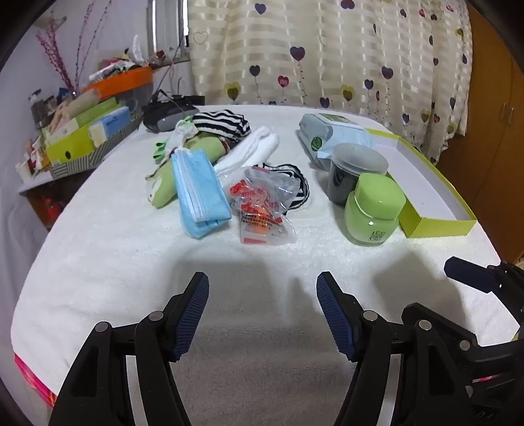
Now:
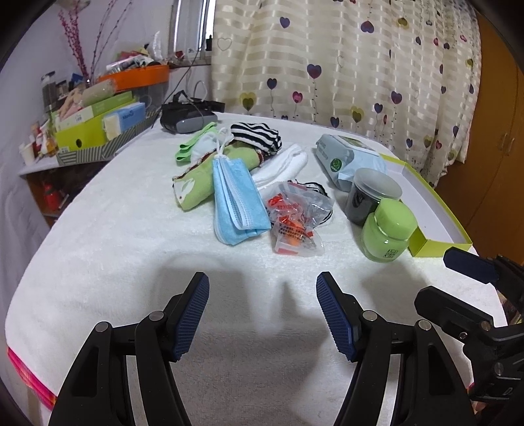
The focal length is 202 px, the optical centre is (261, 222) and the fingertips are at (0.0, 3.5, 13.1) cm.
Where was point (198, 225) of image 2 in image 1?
[170, 221]
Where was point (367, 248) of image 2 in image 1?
[349, 231]
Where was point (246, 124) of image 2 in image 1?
[208, 113]
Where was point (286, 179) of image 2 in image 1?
[252, 164]
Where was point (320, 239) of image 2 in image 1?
[291, 225]
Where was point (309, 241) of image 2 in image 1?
[277, 228]
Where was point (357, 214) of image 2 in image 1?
[339, 194]
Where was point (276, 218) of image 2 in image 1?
[240, 206]
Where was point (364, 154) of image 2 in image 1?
[345, 129]
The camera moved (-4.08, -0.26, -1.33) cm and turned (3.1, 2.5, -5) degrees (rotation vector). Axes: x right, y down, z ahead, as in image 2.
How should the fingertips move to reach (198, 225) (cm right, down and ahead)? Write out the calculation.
Match in image 1: (170, 221)
Lens distortion: too large to triangulate
Estimated depth ~ 21.7 cm
Right of the camera = (x - centre x) * depth / focal length = (198 - 261) * 21.7 / 202 = -6.8 cm
Down from the camera = (y - centre y) * depth / focal length = (225 - 222) * 21.7 / 202 = 0.3 cm
From the fingertips = (right, down, depth) - fingertips = (-6.8, 0.3, 21.7) - (0.0, 3.5, 13.1) = (-6.8, -3.2, 8.6) cm
Between the fingers? no
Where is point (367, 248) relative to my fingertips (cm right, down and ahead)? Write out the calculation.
Match in image 1: (349, 231)
Lens distortion: too large to triangulate
Estimated depth ~ 20.5 cm
Right of the camera ~ 11.9 cm
Down from the camera ~ 2.9 cm
From the fingertips = (right, down, depth) - fingertips = (11.9, 2.9, 20.5) - (0.0, 3.5, 13.1) = (11.9, -0.6, 7.4) cm
Between the fingers? no
